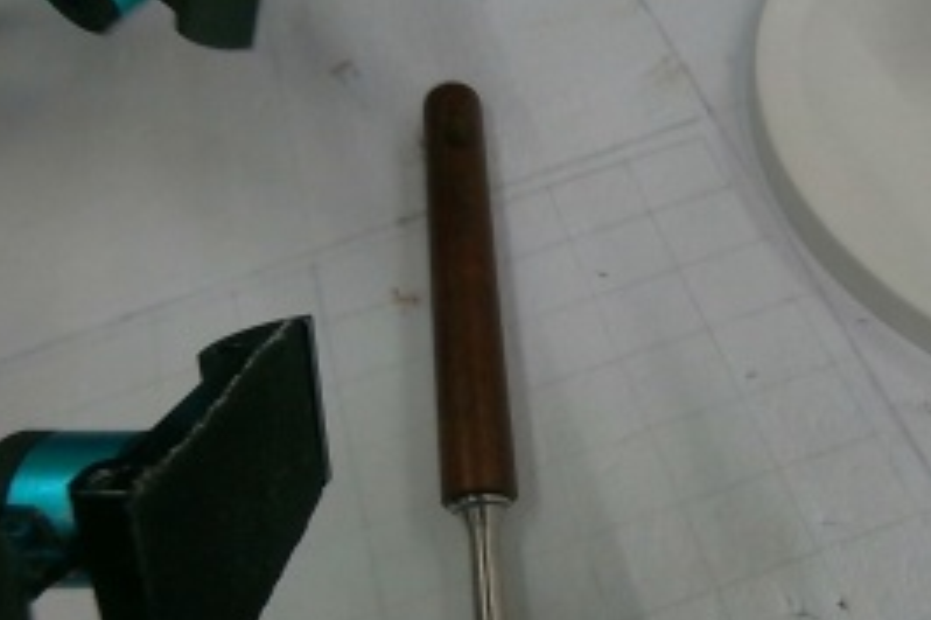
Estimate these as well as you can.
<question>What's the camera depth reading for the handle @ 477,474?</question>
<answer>165 mm</answer>
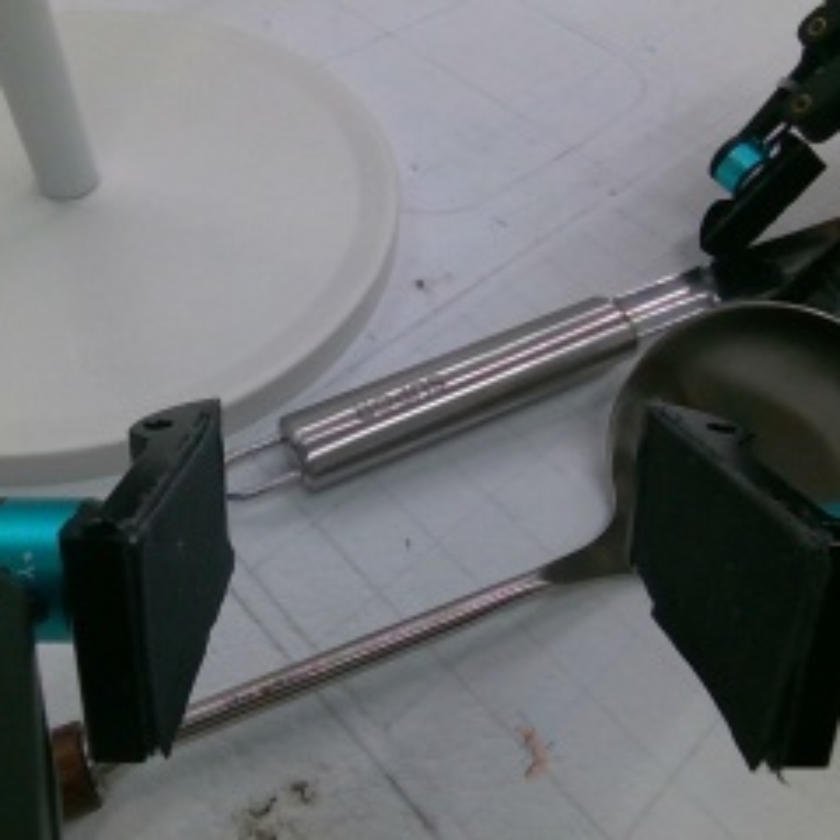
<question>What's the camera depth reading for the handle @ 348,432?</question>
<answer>192 mm</answer>
